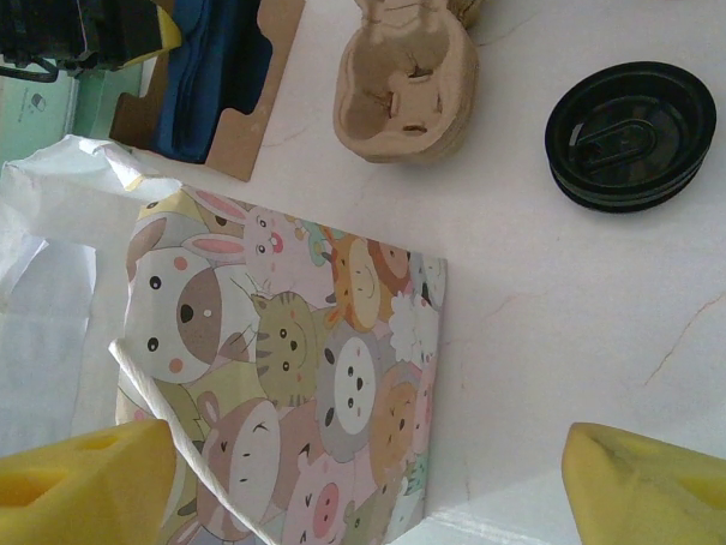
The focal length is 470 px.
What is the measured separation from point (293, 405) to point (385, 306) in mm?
97

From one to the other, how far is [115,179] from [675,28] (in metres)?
0.362

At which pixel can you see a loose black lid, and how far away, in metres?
(629, 133), 0.295 metres

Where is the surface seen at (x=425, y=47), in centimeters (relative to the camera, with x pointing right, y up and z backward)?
(4.7, 16.8, -35.1)

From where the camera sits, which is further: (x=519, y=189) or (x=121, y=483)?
(x=519, y=189)

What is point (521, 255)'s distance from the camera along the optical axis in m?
0.350

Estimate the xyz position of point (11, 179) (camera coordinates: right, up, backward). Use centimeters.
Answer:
(-17.1, 4.5, -22.7)

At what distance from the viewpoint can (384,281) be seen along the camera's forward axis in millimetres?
292

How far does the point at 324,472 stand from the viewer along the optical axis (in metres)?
0.231

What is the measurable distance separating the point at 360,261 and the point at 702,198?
0.220 m

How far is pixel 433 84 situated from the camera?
0.370 meters

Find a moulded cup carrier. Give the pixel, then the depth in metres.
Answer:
(401,77), 0.384 metres

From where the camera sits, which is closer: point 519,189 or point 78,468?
point 78,468

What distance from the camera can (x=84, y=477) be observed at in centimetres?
6.8

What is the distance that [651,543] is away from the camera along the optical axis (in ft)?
0.220

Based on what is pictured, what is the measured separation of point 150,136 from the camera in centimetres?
60.7

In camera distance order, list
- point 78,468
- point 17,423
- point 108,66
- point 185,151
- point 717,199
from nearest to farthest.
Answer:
point 78,468
point 17,423
point 717,199
point 108,66
point 185,151

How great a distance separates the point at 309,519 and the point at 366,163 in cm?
30.6

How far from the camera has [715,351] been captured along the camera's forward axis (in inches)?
11.08
